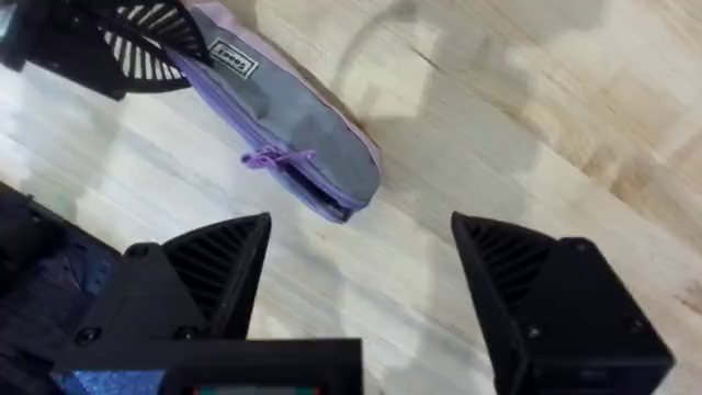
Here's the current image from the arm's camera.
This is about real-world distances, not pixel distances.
Straight-line distance, the point at [461, 29] to the point at [148, 181]: 356 mm.
The camera sees the point at [666, 298] at a depth of 417 mm.
Seen from the camera, the point at [148, 181] lies at a depth of 440 mm.
Between the point at [217, 153] and the point at [461, 29], the object deeper in the scene is the point at [217, 153].
Along the camera's viewing axis, the point at [2, 79] is 417 mm out.
